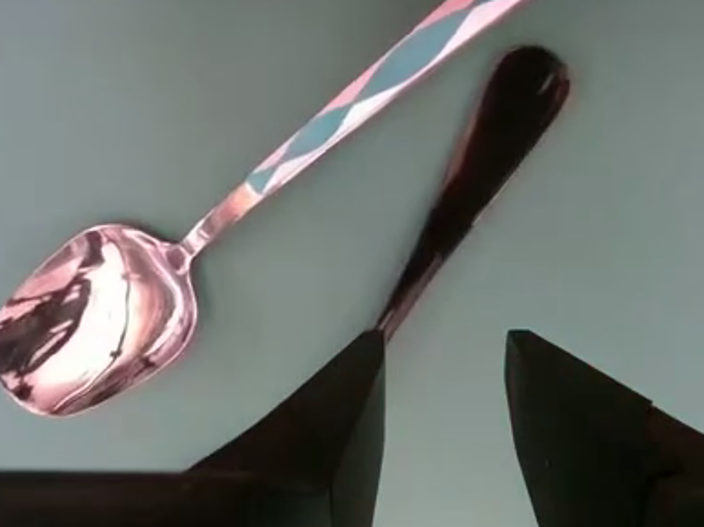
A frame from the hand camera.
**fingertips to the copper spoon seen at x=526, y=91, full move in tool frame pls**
Right: 0.021 m, up: 0.044 m, forward: 0.041 m.

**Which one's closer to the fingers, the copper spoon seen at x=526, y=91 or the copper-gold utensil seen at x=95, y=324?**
The copper spoon.

